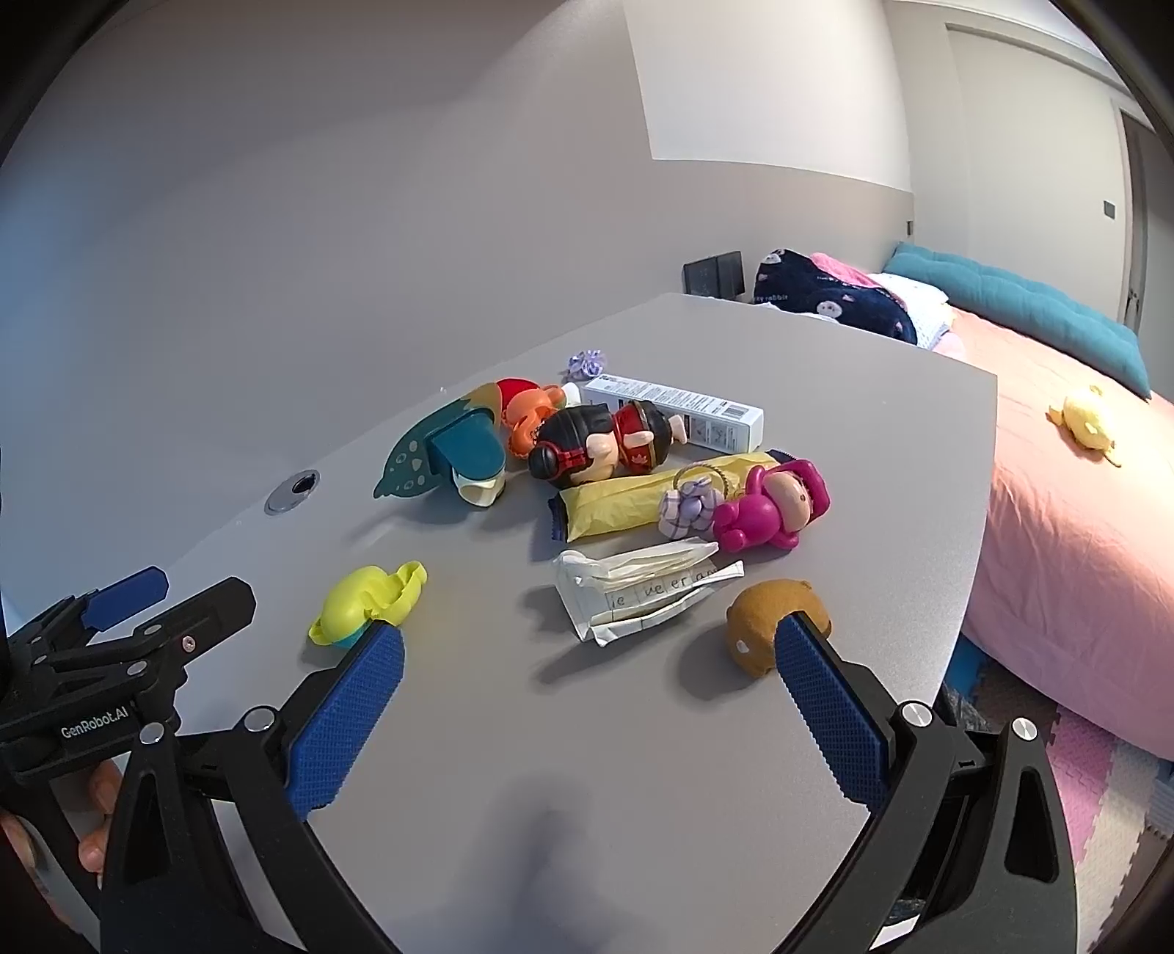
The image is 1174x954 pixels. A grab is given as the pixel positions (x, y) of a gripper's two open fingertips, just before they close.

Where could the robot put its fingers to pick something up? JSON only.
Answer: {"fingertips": [[618, 545], [647, 685]]}

